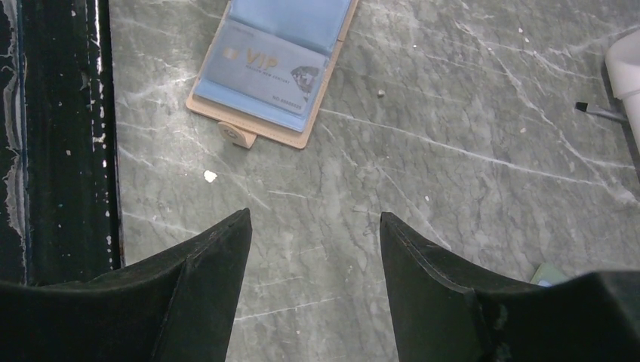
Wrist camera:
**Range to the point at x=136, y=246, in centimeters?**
26.0 centimeters.

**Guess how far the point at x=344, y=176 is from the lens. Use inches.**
10.8 inches.

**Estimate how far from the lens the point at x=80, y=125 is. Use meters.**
0.265 meters.

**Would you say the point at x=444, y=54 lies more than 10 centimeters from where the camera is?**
Yep.

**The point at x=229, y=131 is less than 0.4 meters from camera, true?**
Yep.

